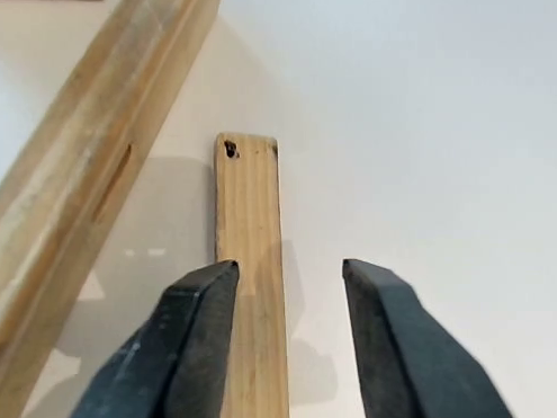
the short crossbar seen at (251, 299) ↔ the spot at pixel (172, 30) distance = 0.097 meters
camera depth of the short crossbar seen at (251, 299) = 0.116 meters
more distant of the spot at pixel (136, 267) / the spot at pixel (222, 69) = The spot at pixel (222, 69)
